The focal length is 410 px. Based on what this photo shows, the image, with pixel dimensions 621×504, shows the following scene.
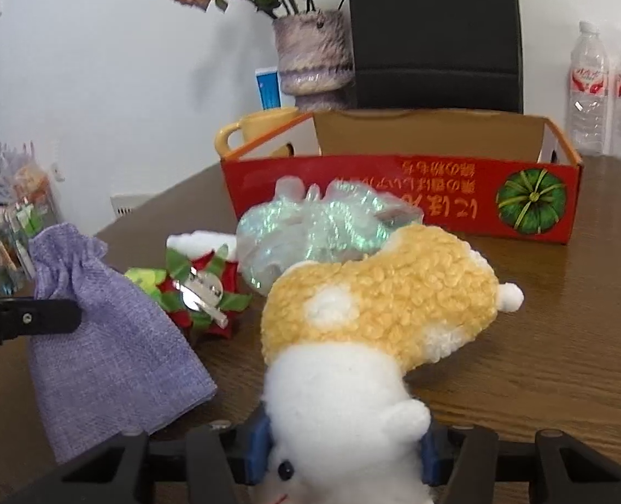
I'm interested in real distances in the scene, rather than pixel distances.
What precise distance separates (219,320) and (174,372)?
2.10 inches

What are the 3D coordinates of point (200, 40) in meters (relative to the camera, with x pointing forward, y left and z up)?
(0.854, 0.266, 0.513)

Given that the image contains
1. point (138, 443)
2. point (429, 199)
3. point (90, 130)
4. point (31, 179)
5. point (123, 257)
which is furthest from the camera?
point (31, 179)

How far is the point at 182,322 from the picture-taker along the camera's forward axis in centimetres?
24.7

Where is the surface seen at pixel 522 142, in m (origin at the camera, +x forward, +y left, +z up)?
(0.466, -0.271, 0.152)

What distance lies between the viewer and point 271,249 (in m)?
0.260

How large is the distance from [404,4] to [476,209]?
0.385 meters

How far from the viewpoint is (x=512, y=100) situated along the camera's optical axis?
492mm

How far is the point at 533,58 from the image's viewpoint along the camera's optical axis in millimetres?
550

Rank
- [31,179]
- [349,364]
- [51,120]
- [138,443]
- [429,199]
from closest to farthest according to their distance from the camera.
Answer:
1. [138,443]
2. [349,364]
3. [429,199]
4. [51,120]
5. [31,179]

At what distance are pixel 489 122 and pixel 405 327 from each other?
44.0 centimetres

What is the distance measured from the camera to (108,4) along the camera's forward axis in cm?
92.6

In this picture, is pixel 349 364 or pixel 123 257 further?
pixel 123 257

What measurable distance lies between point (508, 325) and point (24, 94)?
1930 millimetres

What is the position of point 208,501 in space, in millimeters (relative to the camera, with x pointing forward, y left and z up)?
(59, 19, -42)

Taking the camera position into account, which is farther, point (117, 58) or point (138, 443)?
point (117, 58)

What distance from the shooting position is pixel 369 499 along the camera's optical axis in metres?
0.089

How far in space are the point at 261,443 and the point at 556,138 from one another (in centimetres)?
43.2

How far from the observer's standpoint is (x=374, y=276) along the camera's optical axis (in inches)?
5.52

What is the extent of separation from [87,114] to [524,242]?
1.376 meters

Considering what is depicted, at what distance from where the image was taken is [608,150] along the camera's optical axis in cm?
53.4

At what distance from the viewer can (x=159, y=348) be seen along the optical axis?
202 mm

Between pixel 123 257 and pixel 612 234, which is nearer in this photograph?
pixel 612 234
